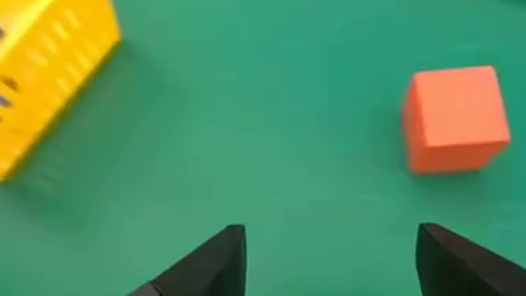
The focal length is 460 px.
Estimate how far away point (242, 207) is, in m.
0.192
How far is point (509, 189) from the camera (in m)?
0.183
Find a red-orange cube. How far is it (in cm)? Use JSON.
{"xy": [454, 117], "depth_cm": 16.5}
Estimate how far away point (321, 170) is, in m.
0.194
